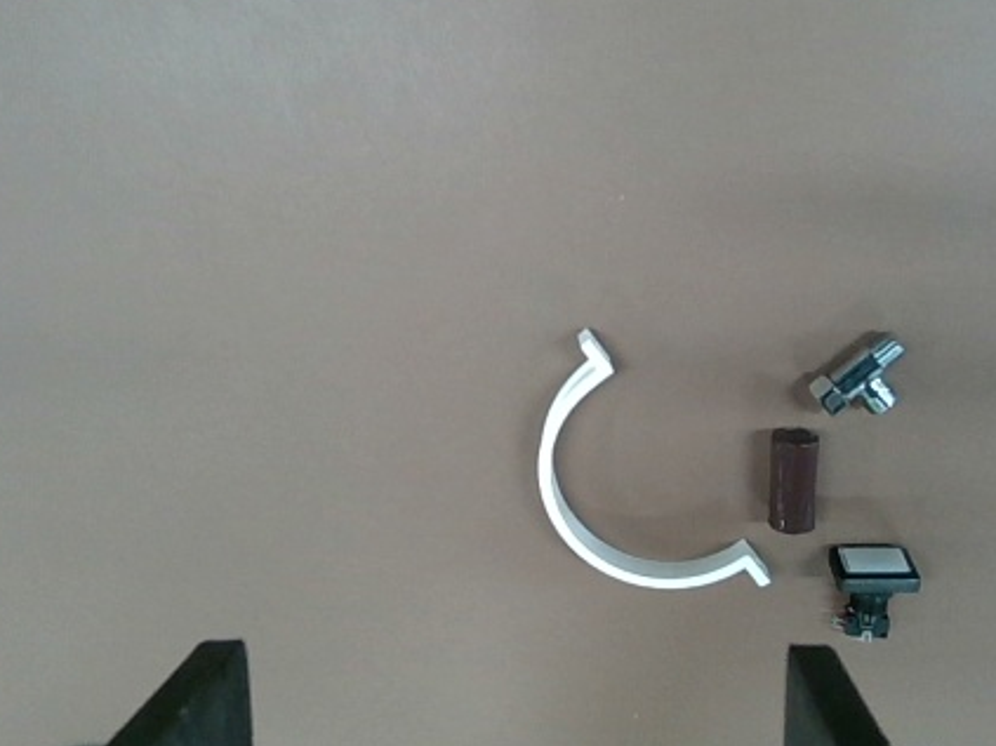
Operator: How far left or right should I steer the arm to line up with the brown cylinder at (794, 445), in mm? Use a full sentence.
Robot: Compared with the fingertips, the brown cylinder at (794, 445) sits off to the side by 142 millimeters right.
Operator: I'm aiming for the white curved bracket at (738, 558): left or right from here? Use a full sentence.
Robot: The white curved bracket at (738, 558) lies to the gripper's right.
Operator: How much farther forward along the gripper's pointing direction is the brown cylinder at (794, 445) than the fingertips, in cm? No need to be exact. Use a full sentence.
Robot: Measured along the approach axis, the fingertips are short of the brown cylinder at (794, 445) by 39 centimeters.
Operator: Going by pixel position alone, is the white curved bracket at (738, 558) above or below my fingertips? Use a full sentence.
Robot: In the frame, the white curved bracket at (738, 558) is above the fingertips.
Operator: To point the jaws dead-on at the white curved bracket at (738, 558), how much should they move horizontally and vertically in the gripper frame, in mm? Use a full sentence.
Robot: To line the gripper up with the white curved bracket at (738, 558) in its own frame, it should move 113 millimeters right and 106 millimeters down.
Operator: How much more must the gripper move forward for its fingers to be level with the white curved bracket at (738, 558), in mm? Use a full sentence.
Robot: The approach-axis offset between the TCP and the white curved bracket at (738, 558) is 409 millimeters.
